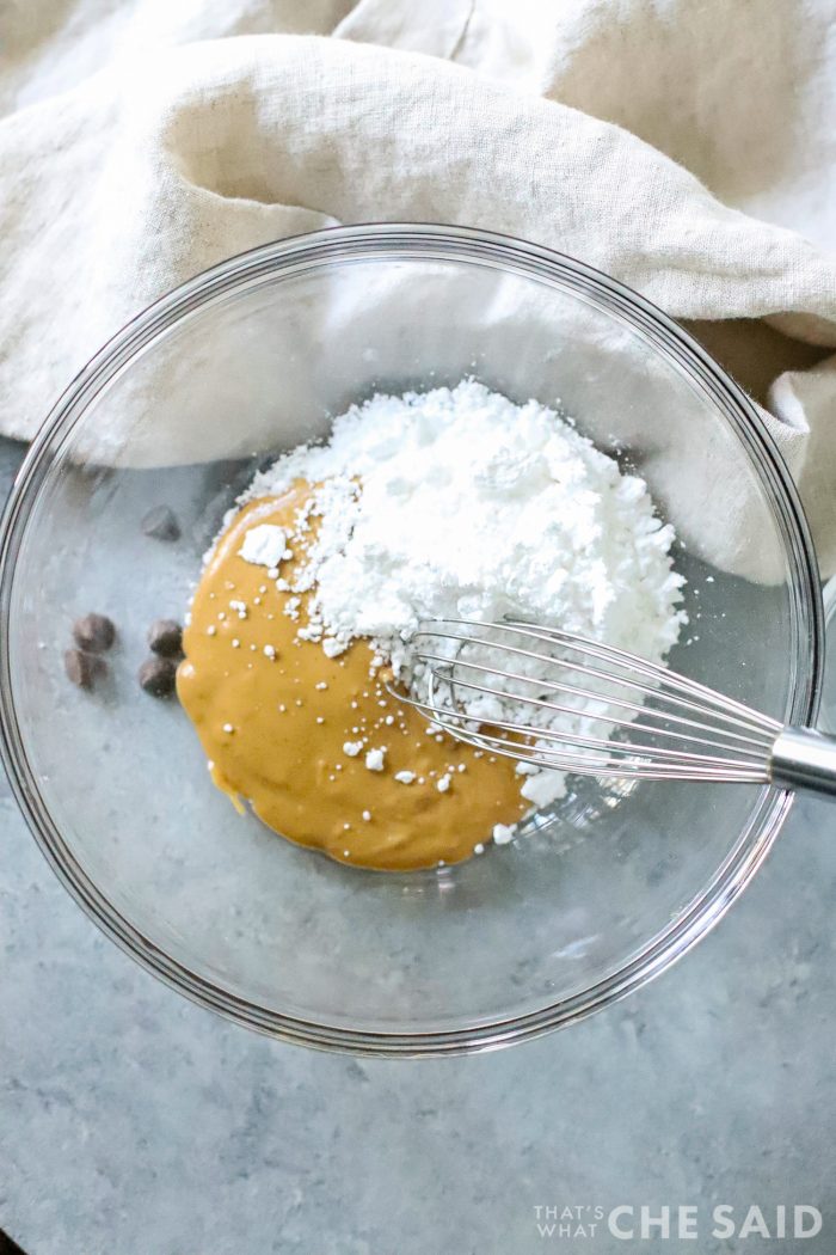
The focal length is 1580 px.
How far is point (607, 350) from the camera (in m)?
0.438
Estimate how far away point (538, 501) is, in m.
0.414
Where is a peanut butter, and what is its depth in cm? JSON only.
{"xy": [324, 724], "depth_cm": 42.5}
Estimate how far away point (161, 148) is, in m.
0.428
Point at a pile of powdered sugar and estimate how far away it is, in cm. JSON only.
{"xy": [475, 531], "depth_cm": 40.8}
